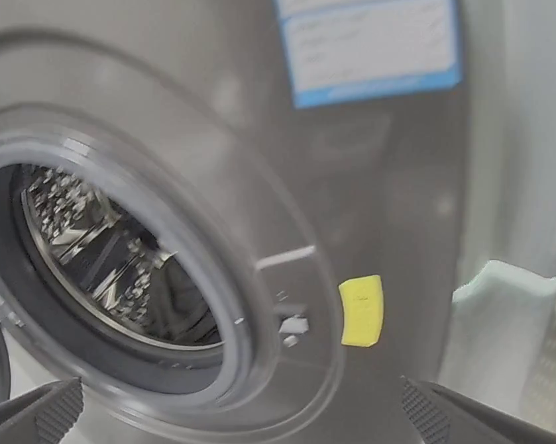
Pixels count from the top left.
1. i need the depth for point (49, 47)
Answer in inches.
Point (49, 47) sits about 6.1 in away.
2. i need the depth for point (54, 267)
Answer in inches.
Point (54, 267) sits about 16.0 in away.
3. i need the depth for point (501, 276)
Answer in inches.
Point (501, 276) sits about 31.7 in away.
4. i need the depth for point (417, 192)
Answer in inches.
Point (417, 192) sits about 6.1 in away.
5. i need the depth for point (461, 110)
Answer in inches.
Point (461, 110) sits about 5.1 in away.
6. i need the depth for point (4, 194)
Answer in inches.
Point (4, 194) sits about 11.5 in away.
